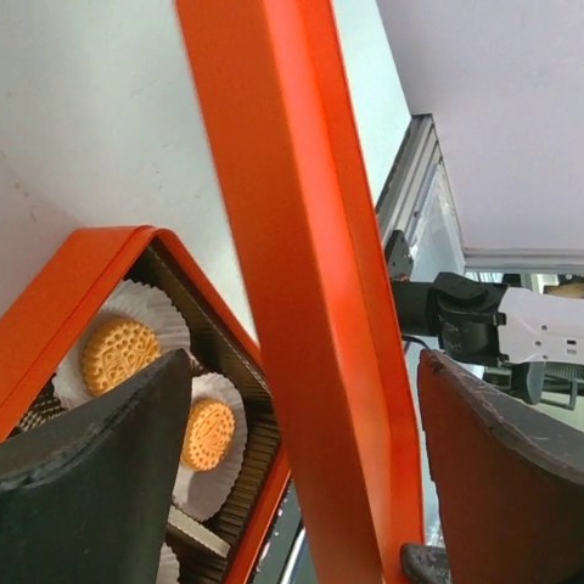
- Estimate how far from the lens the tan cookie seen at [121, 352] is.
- 0.289 m.
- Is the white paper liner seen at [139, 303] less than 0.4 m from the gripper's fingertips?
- Yes.
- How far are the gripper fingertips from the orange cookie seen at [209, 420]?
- 0.226 m.
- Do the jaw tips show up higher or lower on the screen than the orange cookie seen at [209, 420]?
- Higher.
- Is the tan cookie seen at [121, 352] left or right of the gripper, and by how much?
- 0.102 m left.
